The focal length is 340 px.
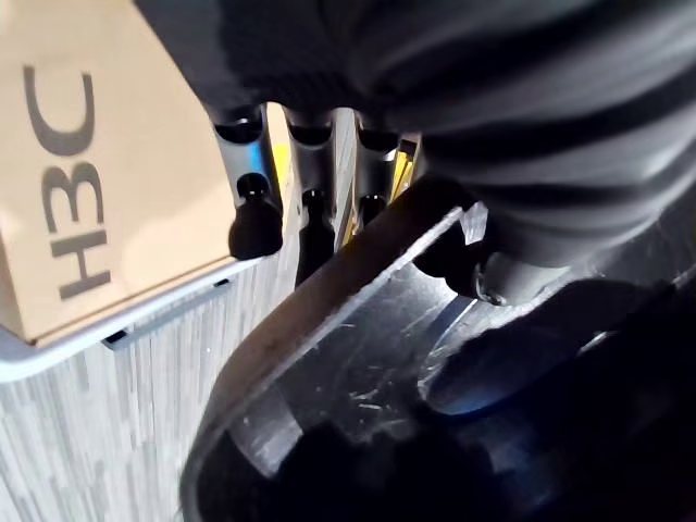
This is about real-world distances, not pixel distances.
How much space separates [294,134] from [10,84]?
18.1cm

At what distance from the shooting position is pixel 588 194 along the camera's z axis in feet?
0.20

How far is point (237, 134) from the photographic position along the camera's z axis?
116mm

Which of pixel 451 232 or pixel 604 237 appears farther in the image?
pixel 451 232

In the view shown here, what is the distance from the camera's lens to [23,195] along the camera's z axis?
8.43 inches

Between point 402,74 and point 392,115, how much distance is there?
0.01 metres

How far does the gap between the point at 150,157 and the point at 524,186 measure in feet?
0.95

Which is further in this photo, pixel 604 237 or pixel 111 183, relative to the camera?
pixel 111 183

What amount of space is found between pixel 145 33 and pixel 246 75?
0.21 metres

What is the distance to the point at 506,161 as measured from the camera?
0.217 feet

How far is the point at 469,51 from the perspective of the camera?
53mm

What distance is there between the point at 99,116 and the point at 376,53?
246 mm

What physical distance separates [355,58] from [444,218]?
1.90 inches

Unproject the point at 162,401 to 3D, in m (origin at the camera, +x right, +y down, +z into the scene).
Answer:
(-0.594, 0.378, 1.058)

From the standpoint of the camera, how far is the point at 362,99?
0.08 meters

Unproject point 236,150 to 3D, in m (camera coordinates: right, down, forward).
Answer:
(-0.042, -0.045, 0.120)

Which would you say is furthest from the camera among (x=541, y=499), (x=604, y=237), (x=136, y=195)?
(x=136, y=195)

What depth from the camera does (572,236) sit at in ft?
0.24

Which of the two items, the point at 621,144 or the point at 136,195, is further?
the point at 136,195

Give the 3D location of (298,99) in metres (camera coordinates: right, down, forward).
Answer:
(-0.015, -0.046, 0.088)

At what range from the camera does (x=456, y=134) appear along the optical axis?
0.225 ft

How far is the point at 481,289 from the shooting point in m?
0.11

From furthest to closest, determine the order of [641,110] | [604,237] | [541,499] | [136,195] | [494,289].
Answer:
[136,195]
[541,499]
[494,289]
[604,237]
[641,110]
